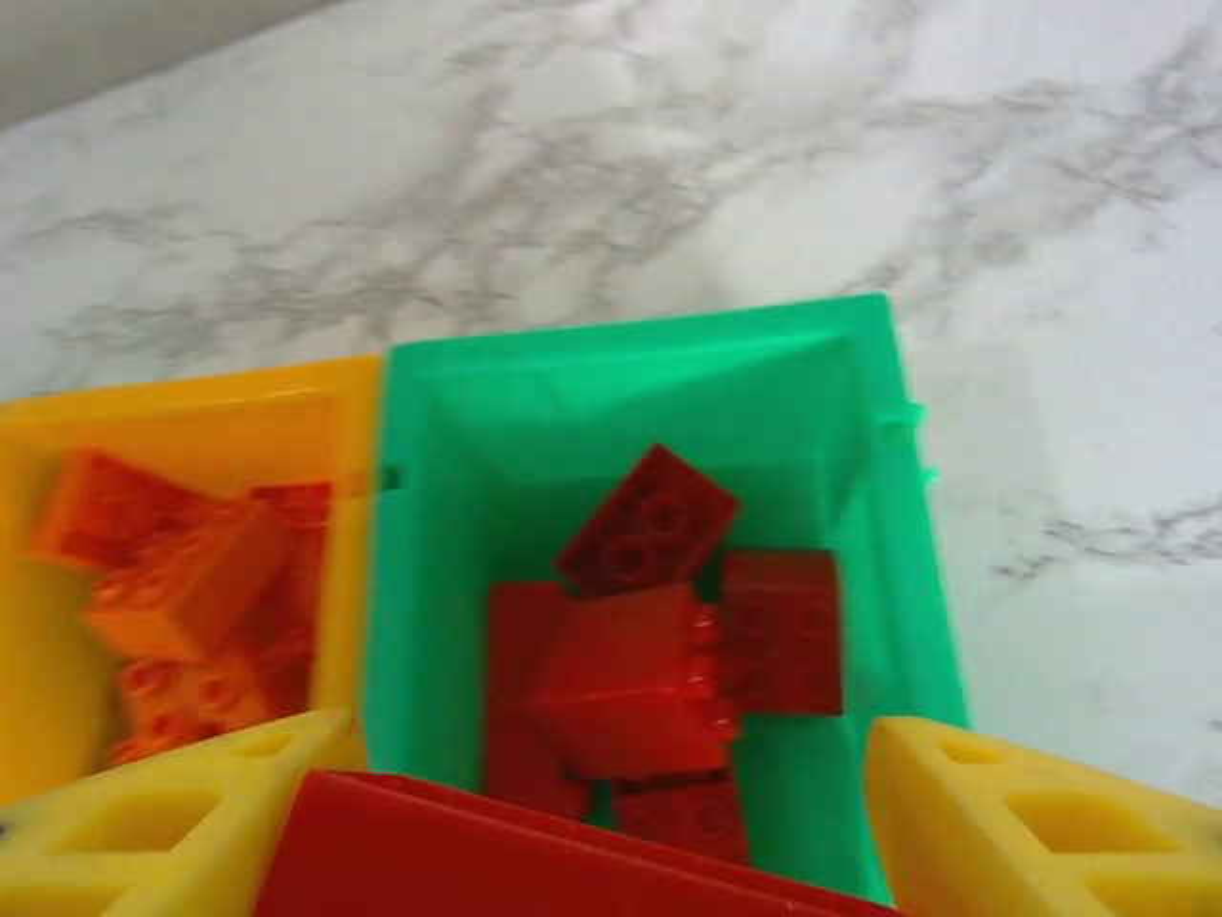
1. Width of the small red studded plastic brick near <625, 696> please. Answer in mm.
45
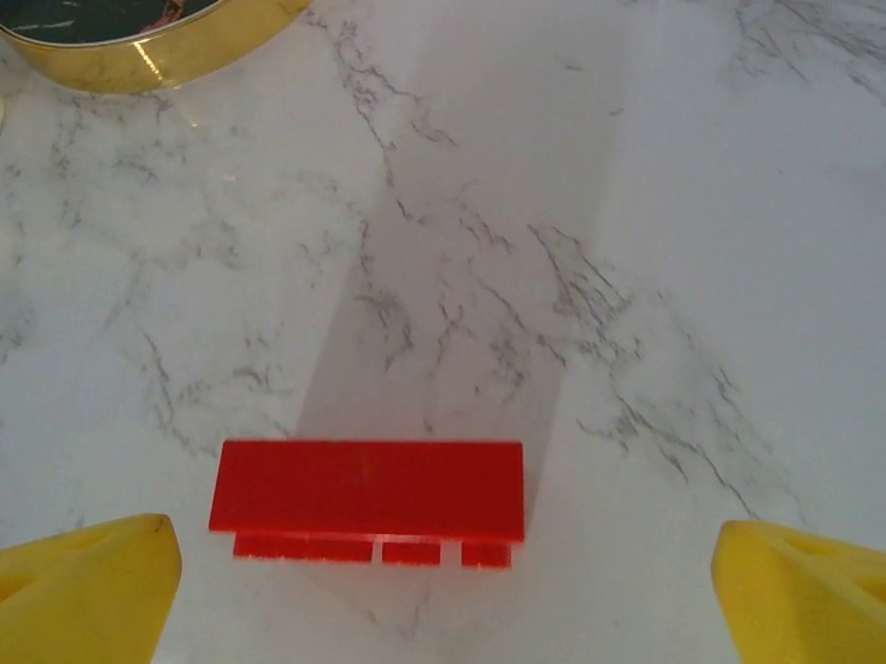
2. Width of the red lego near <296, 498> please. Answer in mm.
23
